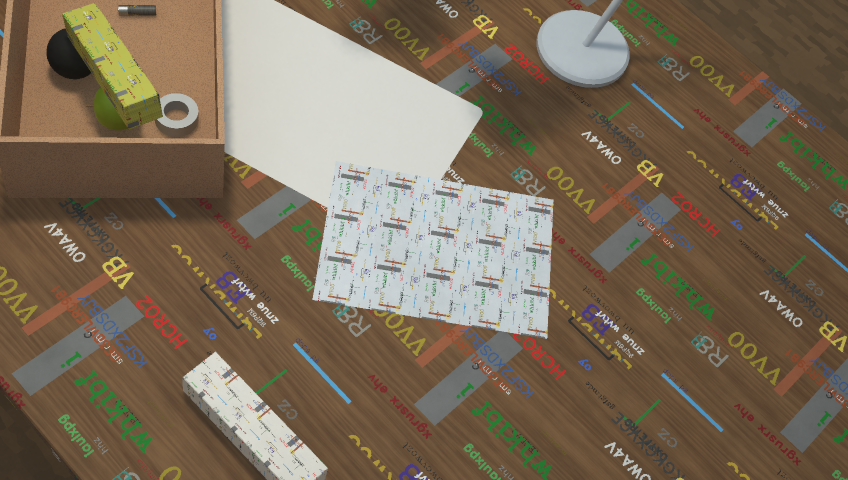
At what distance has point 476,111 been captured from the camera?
159.6 centimetres

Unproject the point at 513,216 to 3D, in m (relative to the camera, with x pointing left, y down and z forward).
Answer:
(-0.119, -0.031, 1.517)

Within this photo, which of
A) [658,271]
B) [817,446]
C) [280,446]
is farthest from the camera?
[658,271]

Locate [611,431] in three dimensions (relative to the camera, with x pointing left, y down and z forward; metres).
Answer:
(-0.227, 0.232, 1.384)

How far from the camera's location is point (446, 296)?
1.439 metres

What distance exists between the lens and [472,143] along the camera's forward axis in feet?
5.142

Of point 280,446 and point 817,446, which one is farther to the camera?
point 817,446

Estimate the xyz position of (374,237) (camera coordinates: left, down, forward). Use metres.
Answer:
(0.063, -0.003, 1.464)

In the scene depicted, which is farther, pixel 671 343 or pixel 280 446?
pixel 671 343

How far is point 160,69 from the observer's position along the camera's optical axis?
153.8 cm

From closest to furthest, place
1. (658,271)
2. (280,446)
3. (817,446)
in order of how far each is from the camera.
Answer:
(280,446) < (817,446) < (658,271)

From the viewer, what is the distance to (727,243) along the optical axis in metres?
1.555

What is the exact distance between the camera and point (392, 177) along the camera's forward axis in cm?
151.6

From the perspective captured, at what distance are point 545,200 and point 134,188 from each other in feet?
1.760

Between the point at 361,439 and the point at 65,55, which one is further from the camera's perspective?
the point at 65,55

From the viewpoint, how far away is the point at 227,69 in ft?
5.118

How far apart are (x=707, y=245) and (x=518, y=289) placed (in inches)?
11.11

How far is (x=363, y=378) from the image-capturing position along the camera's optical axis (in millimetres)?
1364

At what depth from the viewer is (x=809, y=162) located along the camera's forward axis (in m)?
1.652

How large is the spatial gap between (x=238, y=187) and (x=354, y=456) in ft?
1.268

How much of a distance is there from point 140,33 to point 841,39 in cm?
185.0

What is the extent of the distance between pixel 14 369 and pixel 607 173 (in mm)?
808

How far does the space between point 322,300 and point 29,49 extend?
1.732ft
